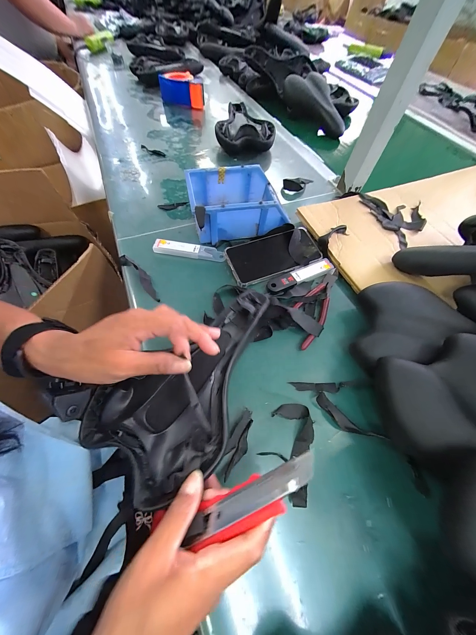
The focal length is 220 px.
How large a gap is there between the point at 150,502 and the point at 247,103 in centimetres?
103.4

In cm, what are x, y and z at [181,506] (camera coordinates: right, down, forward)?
(-4.6, 15.4, 17.9)

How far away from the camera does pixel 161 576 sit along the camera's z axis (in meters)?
0.148

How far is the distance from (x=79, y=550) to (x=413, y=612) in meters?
0.352

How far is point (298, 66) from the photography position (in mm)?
722

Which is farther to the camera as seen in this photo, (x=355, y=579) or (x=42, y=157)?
(x=42, y=157)

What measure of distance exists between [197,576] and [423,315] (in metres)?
0.354

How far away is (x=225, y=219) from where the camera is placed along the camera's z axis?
37.7 centimetres

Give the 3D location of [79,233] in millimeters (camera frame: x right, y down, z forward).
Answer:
(-510, -270, 708)

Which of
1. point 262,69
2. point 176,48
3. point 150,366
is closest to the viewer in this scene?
point 150,366

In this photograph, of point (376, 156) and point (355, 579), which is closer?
point (355, 579)

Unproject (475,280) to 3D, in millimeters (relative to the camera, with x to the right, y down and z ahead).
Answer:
(349, -54, 324)

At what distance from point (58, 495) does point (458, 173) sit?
40.13 inches

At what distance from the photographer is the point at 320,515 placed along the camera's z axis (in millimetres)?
234

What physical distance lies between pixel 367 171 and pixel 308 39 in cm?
123.4

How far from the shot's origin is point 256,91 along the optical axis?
0.779 meters

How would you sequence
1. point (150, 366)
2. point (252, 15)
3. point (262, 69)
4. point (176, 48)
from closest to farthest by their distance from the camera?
point (150, 366) < point (262, 69) < point (176, 48) < point (252, 15)

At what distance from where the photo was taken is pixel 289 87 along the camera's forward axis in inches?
27.53

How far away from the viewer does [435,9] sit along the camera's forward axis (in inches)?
11.42

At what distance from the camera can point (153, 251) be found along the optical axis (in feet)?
1.304

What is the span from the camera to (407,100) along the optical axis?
0.372 metres

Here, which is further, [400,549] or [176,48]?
[176,48]

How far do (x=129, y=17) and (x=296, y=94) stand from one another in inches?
42.64
